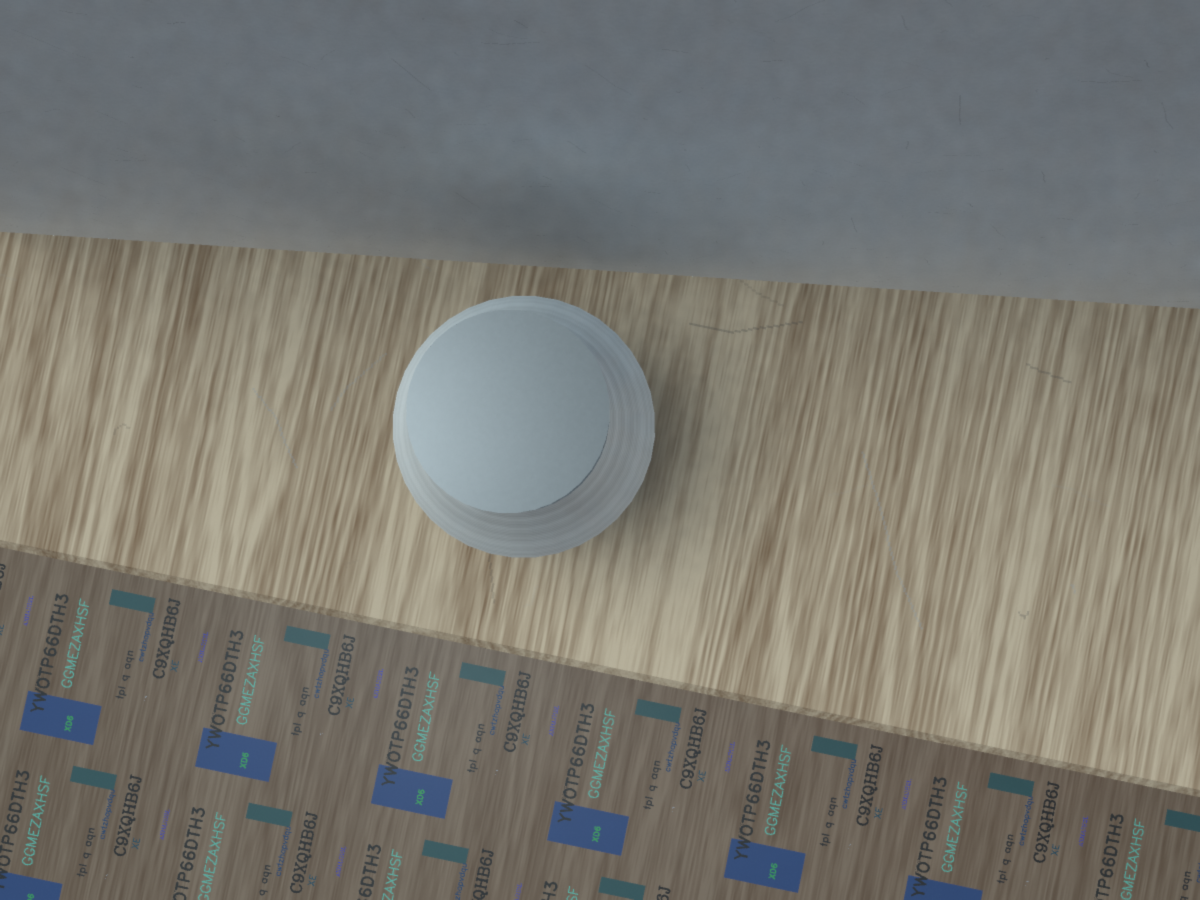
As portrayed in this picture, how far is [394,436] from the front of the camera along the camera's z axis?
23.1 cm

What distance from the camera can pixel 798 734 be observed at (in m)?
1.258

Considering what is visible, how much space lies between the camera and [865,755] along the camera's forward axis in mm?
1258

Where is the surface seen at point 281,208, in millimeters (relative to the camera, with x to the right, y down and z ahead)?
(-67, -51, 274)

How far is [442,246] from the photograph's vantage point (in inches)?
12.02

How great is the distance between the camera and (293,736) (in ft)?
4.130

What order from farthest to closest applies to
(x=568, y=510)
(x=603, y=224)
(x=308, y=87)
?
(x=603, y=224) → (x=568, y=510) → (x=308, y=87)

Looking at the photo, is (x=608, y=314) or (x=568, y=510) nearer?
(x=568, y=510)

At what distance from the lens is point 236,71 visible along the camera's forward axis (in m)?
0.183

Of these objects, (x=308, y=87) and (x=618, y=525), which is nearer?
(x=308, y=87)

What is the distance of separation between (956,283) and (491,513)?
0.491 ft

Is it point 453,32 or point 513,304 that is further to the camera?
point 513,304

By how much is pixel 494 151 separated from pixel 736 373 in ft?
0.397

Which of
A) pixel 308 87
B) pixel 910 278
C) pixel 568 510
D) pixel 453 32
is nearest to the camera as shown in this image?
pixel 453 32

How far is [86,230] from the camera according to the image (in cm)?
31.4

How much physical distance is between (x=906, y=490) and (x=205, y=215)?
0.578 ft

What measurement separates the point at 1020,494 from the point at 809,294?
0.071 metres

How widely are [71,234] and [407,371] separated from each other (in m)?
0.138

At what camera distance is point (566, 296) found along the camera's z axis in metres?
0.323

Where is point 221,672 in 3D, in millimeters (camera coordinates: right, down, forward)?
(-365, 214, 1261)

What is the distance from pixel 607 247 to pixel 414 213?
46 mm

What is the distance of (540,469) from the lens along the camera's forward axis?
0.192 metres

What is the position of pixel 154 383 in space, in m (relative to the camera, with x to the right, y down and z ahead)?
(-0.110, -0.016, 0.322)
